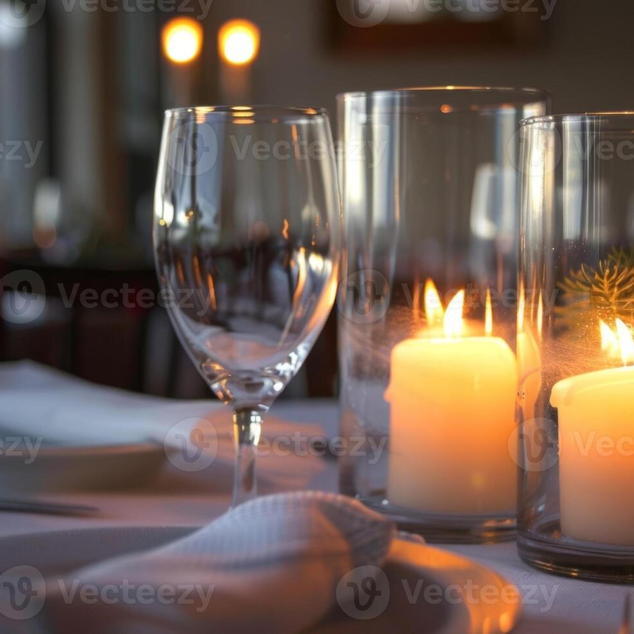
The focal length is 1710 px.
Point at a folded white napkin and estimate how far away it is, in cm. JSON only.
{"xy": [66, 404], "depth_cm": 108.2}
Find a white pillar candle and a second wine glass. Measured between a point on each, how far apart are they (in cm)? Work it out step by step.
White pillar candle: pixel (453, 422), depth: about 87.8 cm
Second wine glass: pixel (248, 253), depth: about 83.1 cm
Offset across the image: about 13.4 cm
Depth offset = 87.8 - 83.1 = 4.7 cm
Straight-line distance = sqrt(offset across the image^2 + depth offset^2) = sqrt(13.4^2 + 4.7^2) = 14.2 cm
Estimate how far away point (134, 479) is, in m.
0.992
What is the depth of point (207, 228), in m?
0.827
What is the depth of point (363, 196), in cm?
91.0
